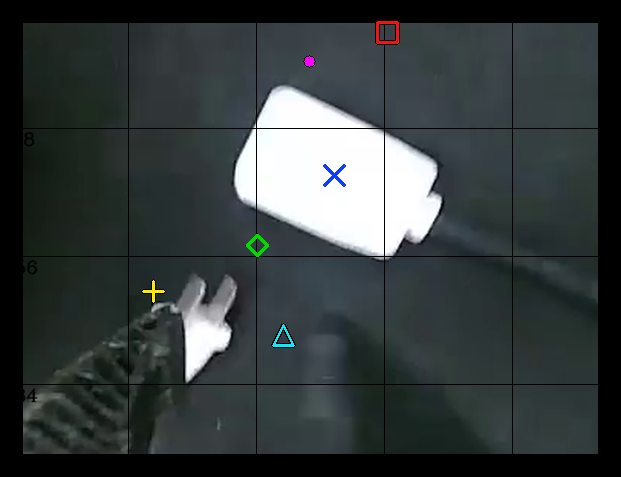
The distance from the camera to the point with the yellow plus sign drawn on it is 20.3 centimetres.
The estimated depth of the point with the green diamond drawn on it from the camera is 20.3 centimetres.
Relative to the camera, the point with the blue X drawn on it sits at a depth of 18.2 centimetres.
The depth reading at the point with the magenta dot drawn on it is 19.4 centimetres.
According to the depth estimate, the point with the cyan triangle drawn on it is 20.9 centimetres from the camera.
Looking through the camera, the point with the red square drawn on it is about 19.4 centimetres away.
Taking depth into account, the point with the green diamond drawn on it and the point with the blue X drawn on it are 3.6 centimetres apart.
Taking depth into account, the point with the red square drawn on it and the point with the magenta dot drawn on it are 2.2 centimetres apart.
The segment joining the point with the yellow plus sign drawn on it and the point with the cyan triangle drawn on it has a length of 4.1 centimetres.
